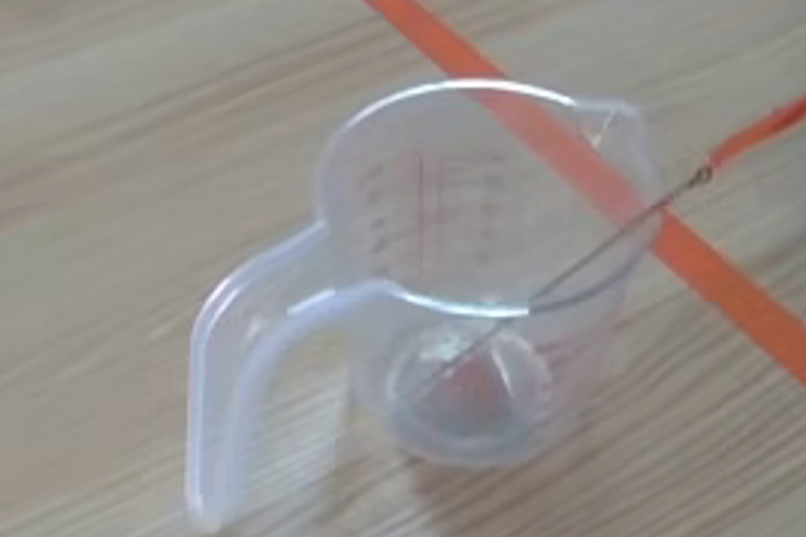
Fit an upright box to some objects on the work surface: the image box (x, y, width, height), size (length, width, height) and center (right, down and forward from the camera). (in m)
clear plastic measuring cup: [187, 81, 468, 450], [0.133, 0.093, 0.087], [0.011, 0.021, 0.338] m

